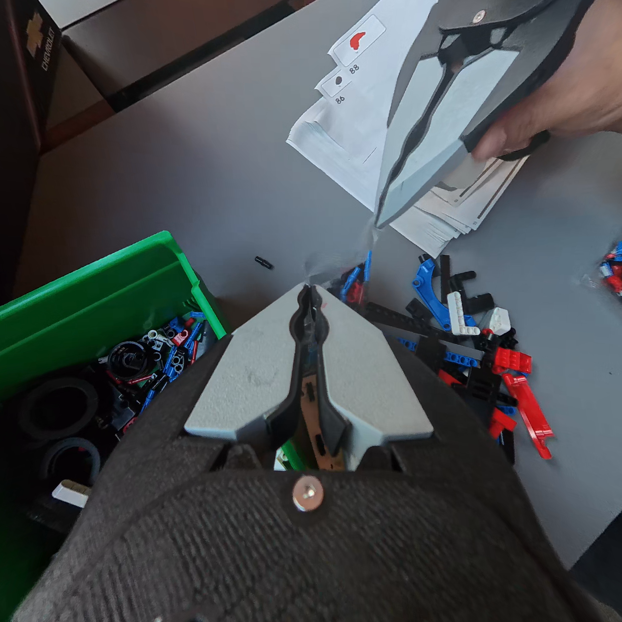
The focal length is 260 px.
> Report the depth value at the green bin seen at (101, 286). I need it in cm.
14.5 cm.
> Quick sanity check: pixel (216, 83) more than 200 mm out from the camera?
Yep.
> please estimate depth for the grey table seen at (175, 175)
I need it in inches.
9.9 in.
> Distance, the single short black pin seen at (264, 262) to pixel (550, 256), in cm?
28.4 cm.
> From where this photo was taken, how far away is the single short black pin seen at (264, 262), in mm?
240 mm.
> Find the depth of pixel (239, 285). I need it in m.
0.241 m.
